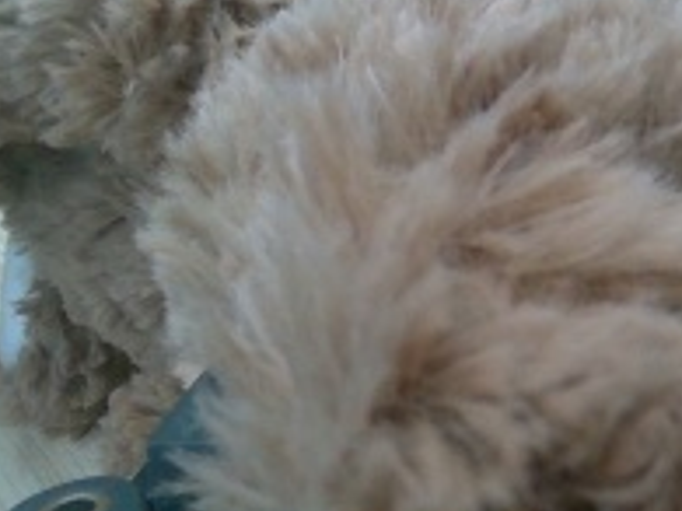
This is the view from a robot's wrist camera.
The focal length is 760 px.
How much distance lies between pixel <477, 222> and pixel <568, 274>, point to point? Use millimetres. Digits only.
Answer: 9
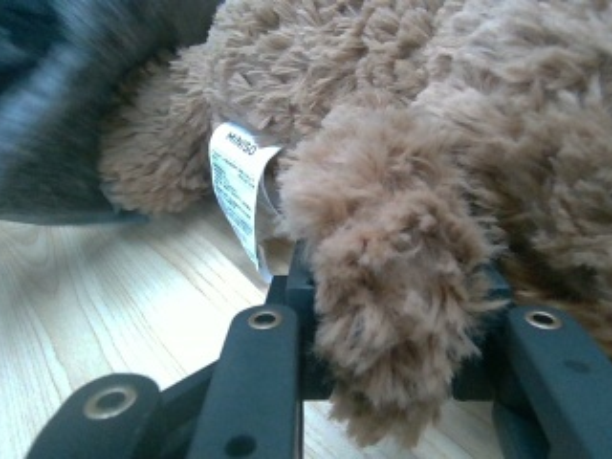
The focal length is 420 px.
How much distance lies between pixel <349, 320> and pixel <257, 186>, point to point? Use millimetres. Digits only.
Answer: 88
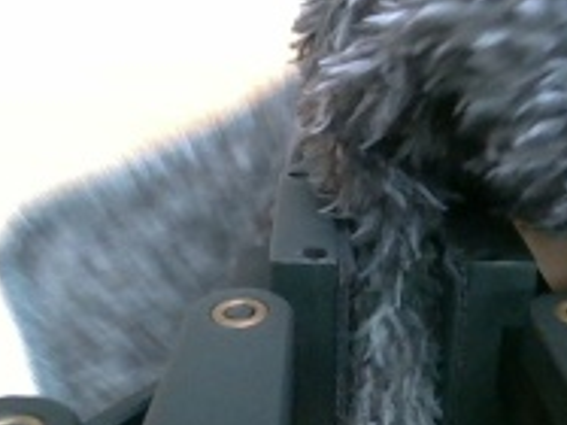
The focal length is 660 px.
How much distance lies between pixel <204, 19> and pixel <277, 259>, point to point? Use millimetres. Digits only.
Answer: 124
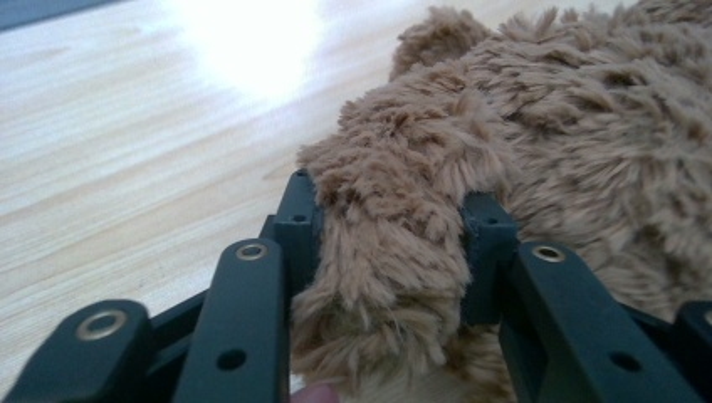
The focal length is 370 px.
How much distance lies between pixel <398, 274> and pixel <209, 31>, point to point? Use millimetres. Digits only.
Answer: 266
